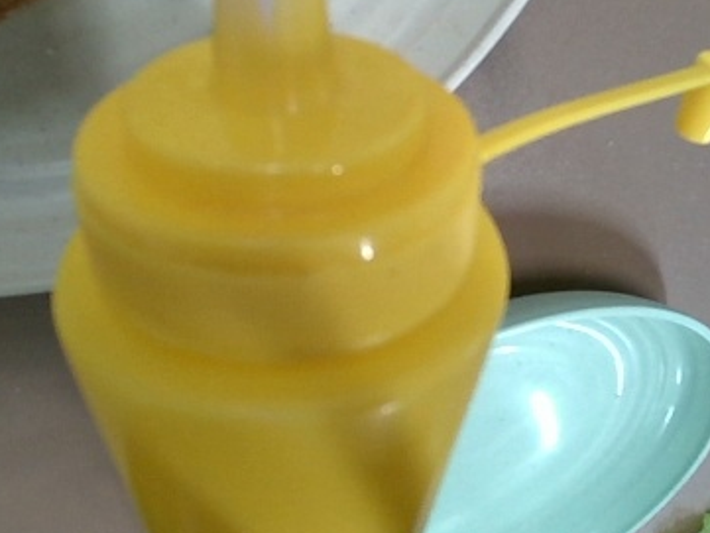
[INFO] camera-to-bottle seen at column 290, row 366 distance: 9 cm
[INFO] line length the point at column 628, row 329 to the point at column 539, row 213: 6 cm
[INFO] range the point at column 520, row 431 to the point at column 353, row 490: 20 cm
[INFO] camera range to the point at column 353, row 490: 9 cm
[INFO] the point at column 471, row 484 depth from viewpoint: 29 cm
[INFO] far object the point at column 520, row 431 vs the point at column 539, row 213: the point at column 520, row 431
